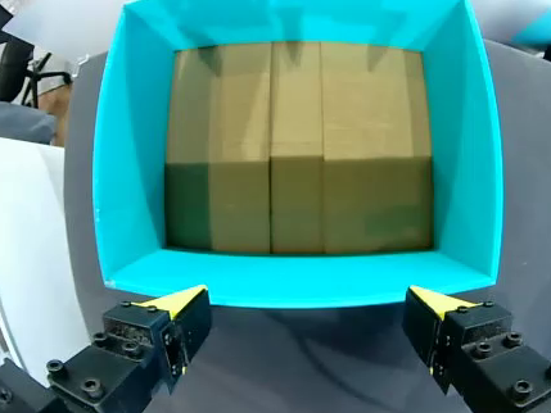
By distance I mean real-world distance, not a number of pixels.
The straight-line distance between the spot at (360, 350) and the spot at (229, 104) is 386 millimetres.
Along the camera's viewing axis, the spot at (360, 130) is 315 millimetres out.
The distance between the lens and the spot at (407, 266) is 259 millimetres.
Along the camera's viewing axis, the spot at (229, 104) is 331 millimetres out.
